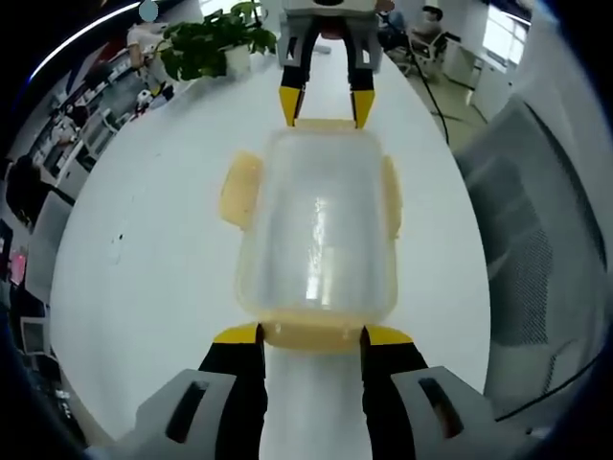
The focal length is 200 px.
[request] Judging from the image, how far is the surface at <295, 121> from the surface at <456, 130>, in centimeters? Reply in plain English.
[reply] The distance separating the surface at <295, 121> and the surface at <456, 130> is roughly 211.8 cm.
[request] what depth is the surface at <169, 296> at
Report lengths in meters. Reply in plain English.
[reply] From the viewpoint of this photo, the surface at <169, 296> is 0.205 m away.
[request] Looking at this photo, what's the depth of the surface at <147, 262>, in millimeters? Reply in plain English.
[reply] The surface at <147, 262> has a depth from the camera of 229 mm.
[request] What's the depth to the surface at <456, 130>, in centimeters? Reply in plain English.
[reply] In this image, the depth of the surface at <456, 130> is roughly 145.4 cm.
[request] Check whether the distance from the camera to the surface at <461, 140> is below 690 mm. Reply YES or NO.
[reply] NO
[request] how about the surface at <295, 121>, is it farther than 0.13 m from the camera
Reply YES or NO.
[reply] YES
